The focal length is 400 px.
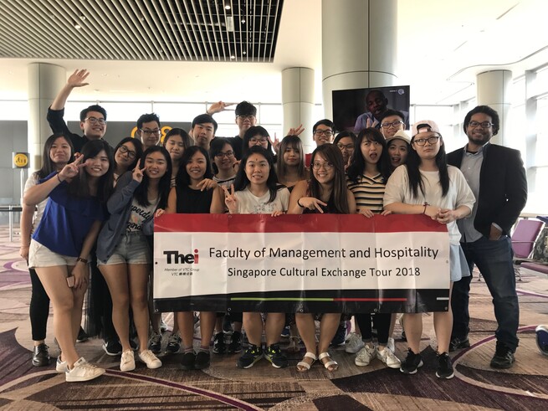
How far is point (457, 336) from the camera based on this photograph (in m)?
3.46

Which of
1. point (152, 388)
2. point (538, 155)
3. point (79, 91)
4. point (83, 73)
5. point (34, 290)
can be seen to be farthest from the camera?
point (79, 91)

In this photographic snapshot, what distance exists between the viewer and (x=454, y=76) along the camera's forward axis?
14641 mm

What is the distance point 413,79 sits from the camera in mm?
14992

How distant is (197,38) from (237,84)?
196 inches

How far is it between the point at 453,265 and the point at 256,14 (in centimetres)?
860

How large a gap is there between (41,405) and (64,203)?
1295 millimetres

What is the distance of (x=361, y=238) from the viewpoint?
300 centimetres

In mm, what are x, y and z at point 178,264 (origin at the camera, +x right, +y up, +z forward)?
(-716, -439, 3014)

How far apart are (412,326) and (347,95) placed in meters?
2.75

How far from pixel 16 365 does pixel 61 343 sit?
26.3 inches

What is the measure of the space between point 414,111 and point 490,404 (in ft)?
62.2

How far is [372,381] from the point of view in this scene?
281 cm

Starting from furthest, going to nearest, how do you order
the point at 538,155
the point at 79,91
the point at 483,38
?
the point at 79,91 → the point at 538,155 → the point at 483,38

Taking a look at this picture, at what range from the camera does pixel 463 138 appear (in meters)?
19.3

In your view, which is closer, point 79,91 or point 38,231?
point 38,231

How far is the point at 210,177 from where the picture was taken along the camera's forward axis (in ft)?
11.0

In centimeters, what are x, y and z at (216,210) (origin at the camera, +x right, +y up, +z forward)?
(-45, -4, 313)

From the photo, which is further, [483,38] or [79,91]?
[79,91]

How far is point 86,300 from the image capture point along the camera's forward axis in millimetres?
3512

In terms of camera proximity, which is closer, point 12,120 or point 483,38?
point 483,38

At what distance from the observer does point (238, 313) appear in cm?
332

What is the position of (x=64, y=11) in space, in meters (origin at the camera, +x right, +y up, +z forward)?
(-4.81, 4.45, 9.20)
